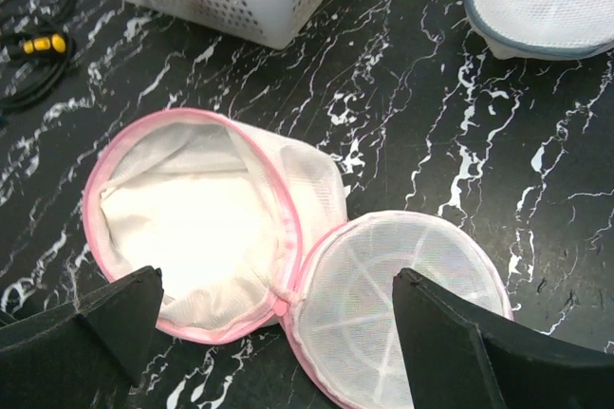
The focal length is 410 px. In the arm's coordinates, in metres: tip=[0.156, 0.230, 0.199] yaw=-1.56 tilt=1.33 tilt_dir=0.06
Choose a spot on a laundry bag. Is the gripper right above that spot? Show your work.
Laundry bag: pixel (530, 27)
Where the gripper would land: (327, 349)
Offset right in the picture ≈ 0.200 m
Offset up in the picture ≈ 0.275 m
Picture right, in the arm's axes = (cos(yaw), sin(yaw)) = (cos(-1.56), sin(-1.56)) = (0.011, -1.000)
Picture up, in the arm's axes = (-sin(yaw), cos(yaw)) = (1.000, 0.011)
Move = offset right * picture right + offset up * picture up = 0.200 * (0.011, -1.000) + 0.275 * (1.000, 0.011) = (0.277, -0.197) m
Goal = tip + move = (0.156, 0.230) + (0.277, -0.197) = (0.433, 0.033) m
Length of the move = sqrt(0.277^2 + (-0.197)^2) = 0.340 m
Lined up (within 0.02 m)? 0.340 >= 0.02, so no
